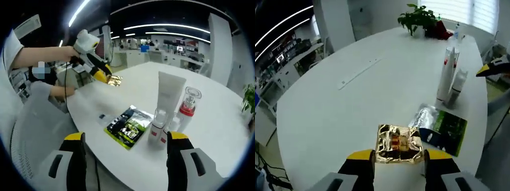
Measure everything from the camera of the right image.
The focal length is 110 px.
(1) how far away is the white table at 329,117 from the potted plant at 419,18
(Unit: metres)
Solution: 0.942 m
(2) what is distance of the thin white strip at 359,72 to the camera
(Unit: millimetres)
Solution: 518 mm
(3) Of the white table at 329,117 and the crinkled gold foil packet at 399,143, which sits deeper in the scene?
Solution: the white table
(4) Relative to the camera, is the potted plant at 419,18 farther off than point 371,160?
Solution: yes
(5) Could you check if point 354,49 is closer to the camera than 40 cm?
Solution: no
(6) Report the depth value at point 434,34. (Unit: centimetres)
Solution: 83.1 cm
